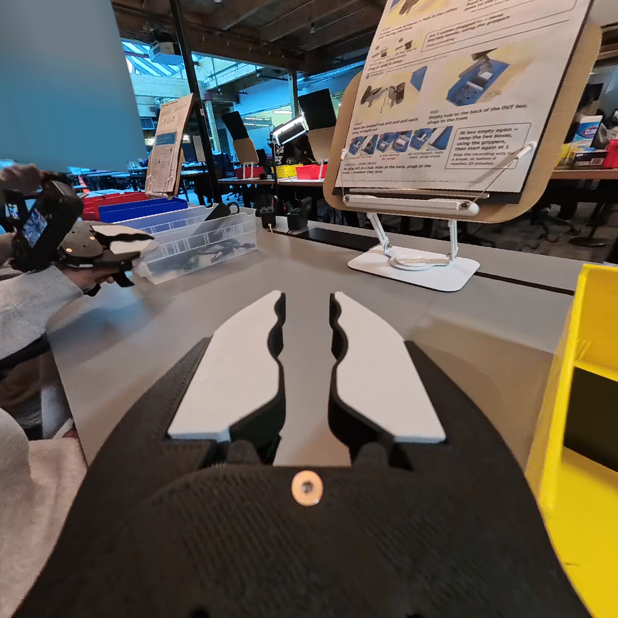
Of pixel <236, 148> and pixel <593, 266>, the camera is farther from pixel <236, 148>.
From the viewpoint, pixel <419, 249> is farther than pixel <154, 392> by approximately 54 cm.
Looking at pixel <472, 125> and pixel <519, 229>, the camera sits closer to pixel <472, 125>.
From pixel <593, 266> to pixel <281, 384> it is 34 cm.
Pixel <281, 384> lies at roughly 8 cm from the camera.
